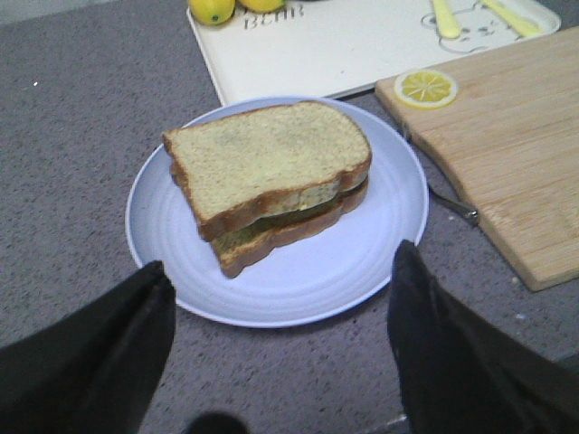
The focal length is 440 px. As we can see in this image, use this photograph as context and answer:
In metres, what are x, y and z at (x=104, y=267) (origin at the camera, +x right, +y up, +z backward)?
(-0.142, -0.054, -0.342)

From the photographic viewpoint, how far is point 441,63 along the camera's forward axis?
438 mm

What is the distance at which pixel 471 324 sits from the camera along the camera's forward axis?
83 mm

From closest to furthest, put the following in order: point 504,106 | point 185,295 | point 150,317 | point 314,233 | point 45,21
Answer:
point 150,317, point 185,295, point 314,233, point 504,106, point 45,21

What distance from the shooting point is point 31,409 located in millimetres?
60

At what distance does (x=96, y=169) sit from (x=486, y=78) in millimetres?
372

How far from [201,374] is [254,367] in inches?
1.33

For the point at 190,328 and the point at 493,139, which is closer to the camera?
the point at 190,328

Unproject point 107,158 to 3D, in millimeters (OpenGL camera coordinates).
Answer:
(-173, 36, -421)

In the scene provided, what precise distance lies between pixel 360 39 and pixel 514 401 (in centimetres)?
48.9

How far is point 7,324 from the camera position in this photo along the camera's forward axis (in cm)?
31.7

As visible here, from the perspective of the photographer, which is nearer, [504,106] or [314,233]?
[314,233]

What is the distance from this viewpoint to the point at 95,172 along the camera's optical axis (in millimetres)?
410

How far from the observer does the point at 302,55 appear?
19.56 inches

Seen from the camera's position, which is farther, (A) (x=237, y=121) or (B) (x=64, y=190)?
(B) (x=64, y=190)

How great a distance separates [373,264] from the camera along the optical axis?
31.1 cm

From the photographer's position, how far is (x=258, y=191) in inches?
11.47

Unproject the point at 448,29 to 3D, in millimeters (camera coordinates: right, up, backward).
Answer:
(174, 184, -492)

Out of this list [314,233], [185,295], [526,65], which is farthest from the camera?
[526,65]

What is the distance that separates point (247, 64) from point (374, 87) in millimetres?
150

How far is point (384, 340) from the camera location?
0.286 m

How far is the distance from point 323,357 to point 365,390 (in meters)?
0.032

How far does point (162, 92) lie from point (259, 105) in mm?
137
